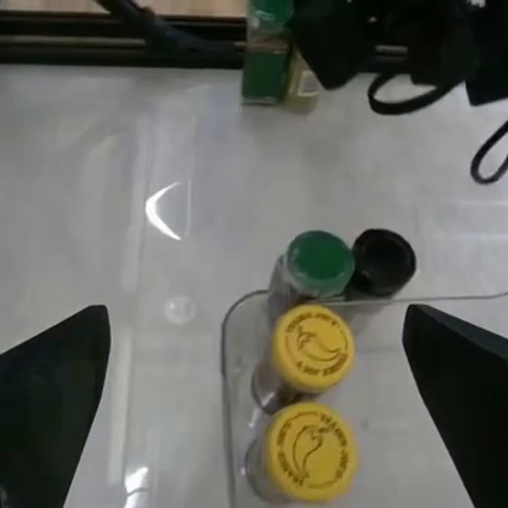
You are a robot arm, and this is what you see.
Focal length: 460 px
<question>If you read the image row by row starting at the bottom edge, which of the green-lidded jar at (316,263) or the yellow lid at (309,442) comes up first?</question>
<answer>The yellow lid.</answer>
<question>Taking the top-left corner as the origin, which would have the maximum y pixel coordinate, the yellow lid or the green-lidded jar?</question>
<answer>The yellow lid.</answer>
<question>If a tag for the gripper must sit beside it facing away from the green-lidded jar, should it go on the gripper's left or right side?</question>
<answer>Left.</answer>
